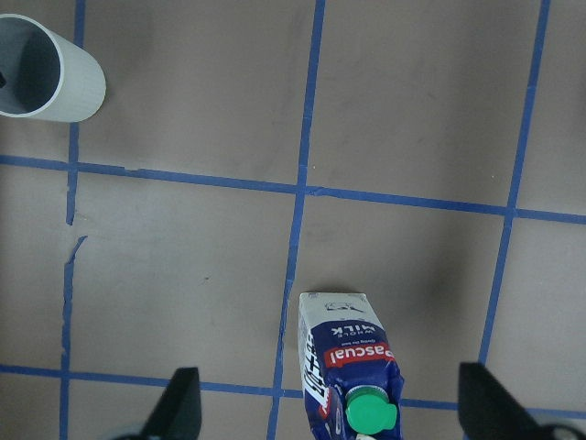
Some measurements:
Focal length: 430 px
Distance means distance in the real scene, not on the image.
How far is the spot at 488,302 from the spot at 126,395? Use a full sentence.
A string stretched from the spot at 488,302 to the spot at 126,395 would measure 43.3 centimetres.
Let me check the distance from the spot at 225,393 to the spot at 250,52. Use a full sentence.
The distance from the spot at 225,393 to the spot at 250,52 is 38.2 centimetres.
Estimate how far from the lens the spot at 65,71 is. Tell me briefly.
The spot at 65,71 is at a depth of 35.3 centimetres.
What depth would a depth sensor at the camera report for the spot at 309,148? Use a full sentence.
The spot at 309,148 appears at a camera distance of 45.7 centimetres.
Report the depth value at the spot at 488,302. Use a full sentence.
Relative to the camera, the spot at 488,302 sits at a depth of 49.2 centimetres.
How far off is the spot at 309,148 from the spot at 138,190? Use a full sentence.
A string stretched from the spot at 138,190 to the spot at 309,148 would measure 18.9 centimetres.
